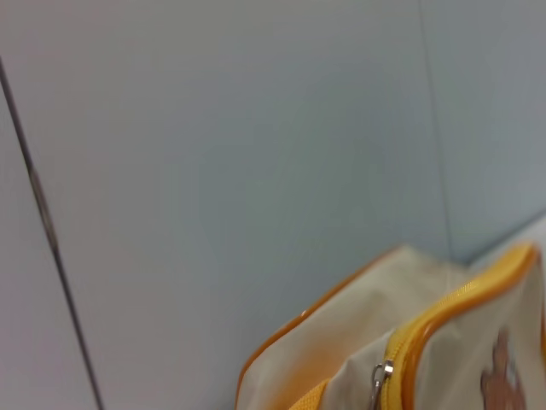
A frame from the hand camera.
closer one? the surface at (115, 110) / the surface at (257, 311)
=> surface at (115, 110)
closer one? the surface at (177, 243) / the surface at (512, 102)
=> surface at (177, 243)
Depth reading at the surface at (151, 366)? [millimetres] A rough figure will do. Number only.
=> 392
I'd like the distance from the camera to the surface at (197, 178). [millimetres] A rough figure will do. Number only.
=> 397
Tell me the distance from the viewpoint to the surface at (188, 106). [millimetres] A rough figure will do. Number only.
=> 388
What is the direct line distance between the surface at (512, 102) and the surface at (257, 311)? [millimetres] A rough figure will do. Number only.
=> 423
